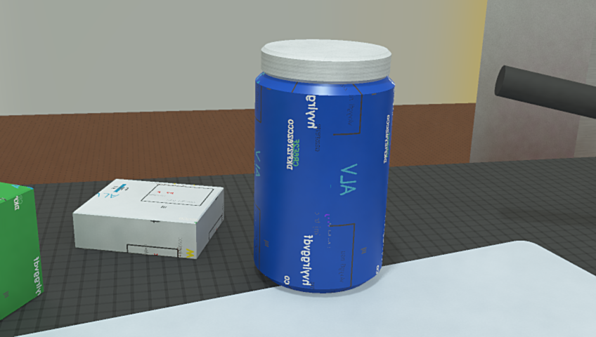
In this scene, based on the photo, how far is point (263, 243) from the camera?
414mm

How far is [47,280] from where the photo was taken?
418 millimetres

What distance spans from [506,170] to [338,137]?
335 mm

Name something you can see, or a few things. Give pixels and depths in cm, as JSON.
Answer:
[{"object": "box", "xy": [150, 218], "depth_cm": 44.7}]

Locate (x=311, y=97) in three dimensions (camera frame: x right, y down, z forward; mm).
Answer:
(7, -39, 368)

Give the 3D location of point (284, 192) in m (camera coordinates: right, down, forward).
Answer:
(-0.008, 0.014, 0.391)

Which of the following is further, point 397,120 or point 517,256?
point 397,120

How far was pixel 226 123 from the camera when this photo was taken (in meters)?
4.404

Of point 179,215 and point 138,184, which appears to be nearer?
point 179,215

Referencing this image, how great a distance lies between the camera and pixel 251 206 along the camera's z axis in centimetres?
54.7

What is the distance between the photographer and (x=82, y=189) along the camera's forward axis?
0.572m

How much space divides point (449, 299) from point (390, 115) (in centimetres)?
11.7

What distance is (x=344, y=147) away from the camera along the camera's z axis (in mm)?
377

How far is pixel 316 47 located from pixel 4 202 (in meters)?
0.194

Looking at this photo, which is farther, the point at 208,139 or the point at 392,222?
the point at 208,139

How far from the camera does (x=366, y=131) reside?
0.380 metres

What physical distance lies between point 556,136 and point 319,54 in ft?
3.439

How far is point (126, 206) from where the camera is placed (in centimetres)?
46.6
